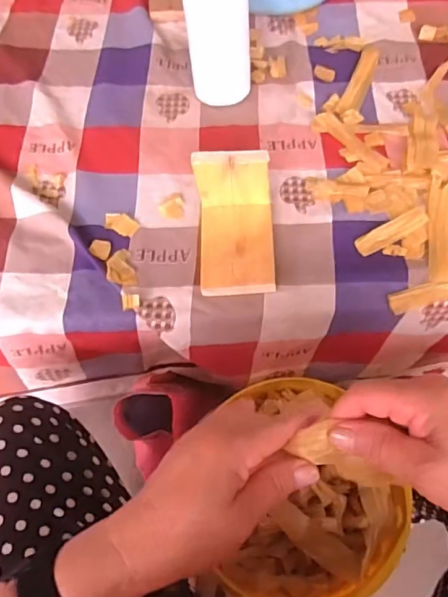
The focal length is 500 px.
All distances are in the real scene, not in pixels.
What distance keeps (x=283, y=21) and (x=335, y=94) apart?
6.23 inches

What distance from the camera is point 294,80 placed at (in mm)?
656

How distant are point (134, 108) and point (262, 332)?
34.4cm

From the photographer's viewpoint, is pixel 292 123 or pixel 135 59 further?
pixel 135 59

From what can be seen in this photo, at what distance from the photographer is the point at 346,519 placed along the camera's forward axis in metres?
0.549

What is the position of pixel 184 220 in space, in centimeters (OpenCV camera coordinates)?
(-4.4, -8.7, 56.0)

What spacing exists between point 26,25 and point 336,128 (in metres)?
0.476

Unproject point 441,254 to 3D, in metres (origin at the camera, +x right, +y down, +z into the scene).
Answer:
(0.226, -0.045, 0.510)

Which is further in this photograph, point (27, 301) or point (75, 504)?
point (27, 301)

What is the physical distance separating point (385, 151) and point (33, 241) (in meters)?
0.418

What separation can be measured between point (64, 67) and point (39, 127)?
11.8cm

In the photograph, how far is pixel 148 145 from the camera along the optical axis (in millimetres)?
615

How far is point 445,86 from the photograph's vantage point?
632mm

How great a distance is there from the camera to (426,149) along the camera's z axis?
56.1 cm

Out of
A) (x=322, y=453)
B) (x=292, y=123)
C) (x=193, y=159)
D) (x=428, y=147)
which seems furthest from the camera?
(x=292, y=123)

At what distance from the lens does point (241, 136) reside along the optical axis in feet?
2.013

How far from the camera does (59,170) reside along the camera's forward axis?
0.598m

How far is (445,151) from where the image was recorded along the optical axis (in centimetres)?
57.2

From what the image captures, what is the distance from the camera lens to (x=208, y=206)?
54.1cm

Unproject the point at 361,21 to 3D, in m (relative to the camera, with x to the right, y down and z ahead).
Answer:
(0.190, -0.382, 0.692)

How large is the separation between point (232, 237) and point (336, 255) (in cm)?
11.2

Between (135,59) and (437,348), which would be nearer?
(437,348)

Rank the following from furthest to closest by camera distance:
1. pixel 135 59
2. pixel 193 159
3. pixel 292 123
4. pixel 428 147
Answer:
pixel 135 59 > pixel 292 123 > pixel 428 147 > pixel 193 159
